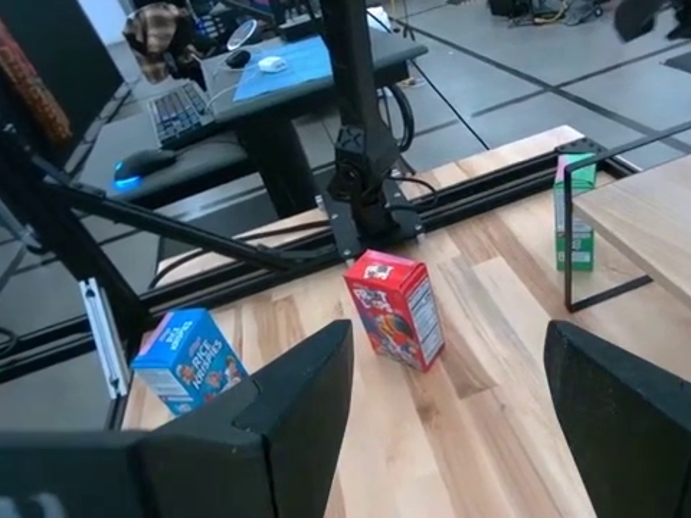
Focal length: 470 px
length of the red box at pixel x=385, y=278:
138 mm.
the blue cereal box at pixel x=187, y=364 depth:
440 mm.
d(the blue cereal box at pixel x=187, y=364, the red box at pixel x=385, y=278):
205 mm.
